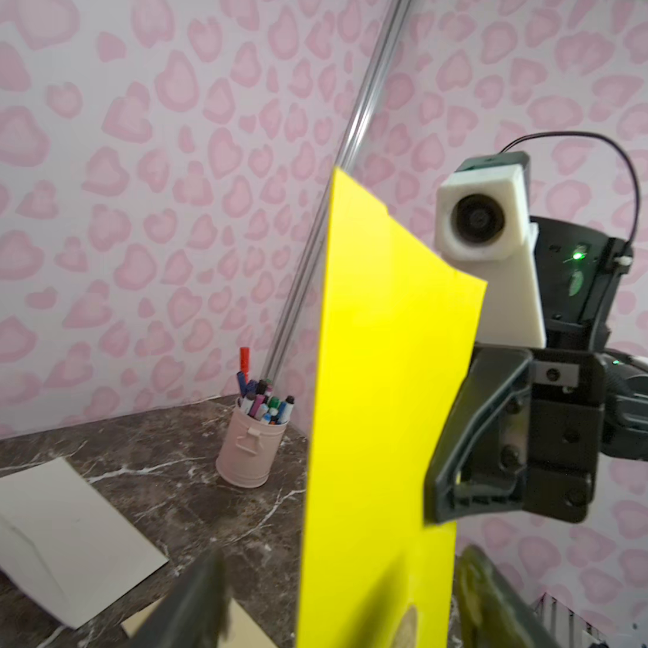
Ignoring sideways offset, the yellow envelope at pixel (387, 383) is ahead of the fingertips along the gripper's axis by 16 millimeters.
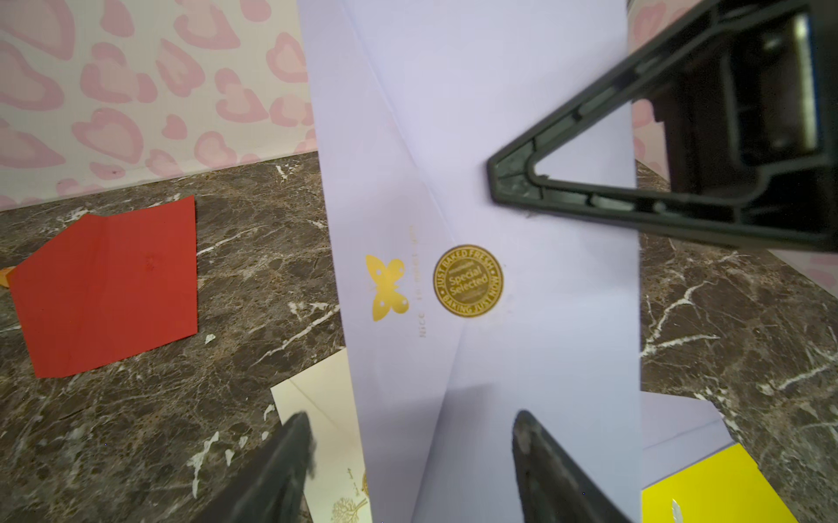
Ignoring sideways offset, the round gold sticker is ahead of the fingertips along the gripper's axis by 25 millimeters.
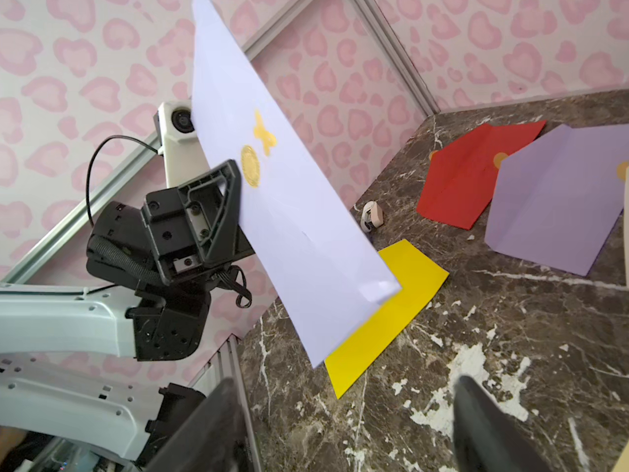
Ignoring sideways offset, the round gold seal is ahead of the fingertips along the gripper's axis by 132 millimeters.
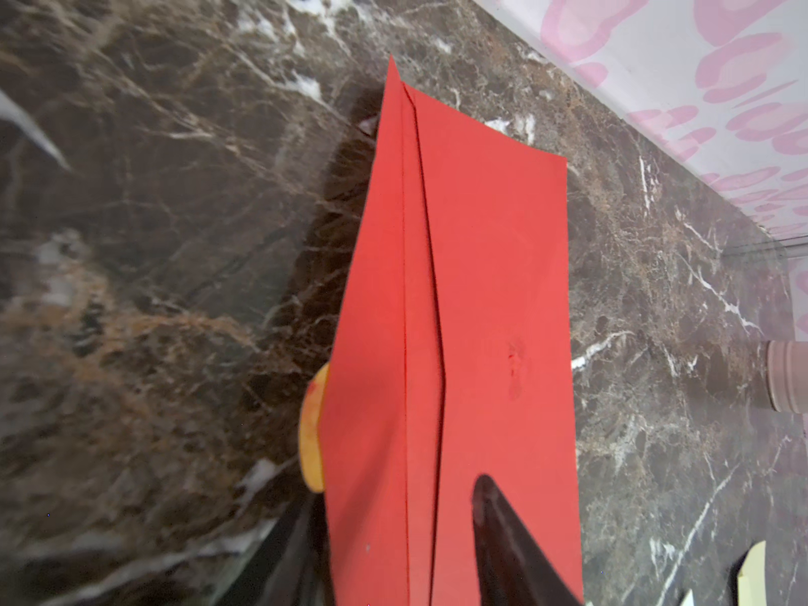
Ignoring sideways offset, the envelope at pixel (493, 263) is ahead of the fingertips along the gripper's axis by 76 millimeters.
